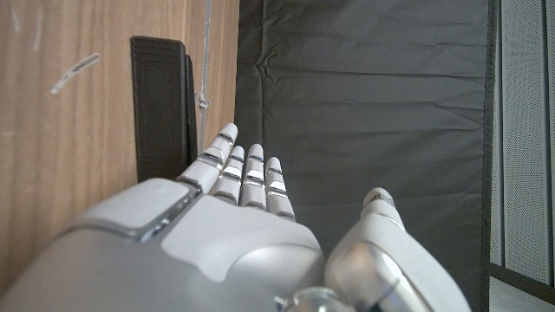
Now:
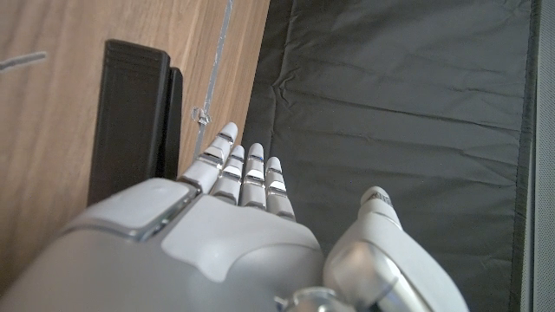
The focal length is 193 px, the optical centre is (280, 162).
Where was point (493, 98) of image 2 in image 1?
[461, 50]
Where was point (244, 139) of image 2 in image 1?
[237, 122]
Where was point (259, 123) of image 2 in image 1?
[248, 104]
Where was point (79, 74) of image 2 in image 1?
[118, 69]
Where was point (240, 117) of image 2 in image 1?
[230, 100]
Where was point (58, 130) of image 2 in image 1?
[113, 116]
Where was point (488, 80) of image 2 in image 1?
[455, 33]
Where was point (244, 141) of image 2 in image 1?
[237, 123]
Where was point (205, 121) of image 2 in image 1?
[206, 105]
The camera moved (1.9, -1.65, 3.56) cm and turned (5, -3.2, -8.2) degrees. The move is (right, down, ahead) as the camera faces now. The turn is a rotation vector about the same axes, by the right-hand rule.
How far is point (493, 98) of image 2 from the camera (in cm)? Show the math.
Same point in image 1: (461, 50)
Lens distortion: small, but non-square pixels can throw off triangulation
Estimated depth ≈ 59.8 cm
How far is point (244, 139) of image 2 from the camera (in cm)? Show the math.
Same point in image 1: (237, 122)
Lens distortion: small
With the camera's turn undone = (237, 122) rotated by (-5, 3.2, 8.2) degrees = (253, 135)
Disparity in x = 253 - 244 = 9 px, too small to triangulate
Estimated depth ≈ 55.1 cm
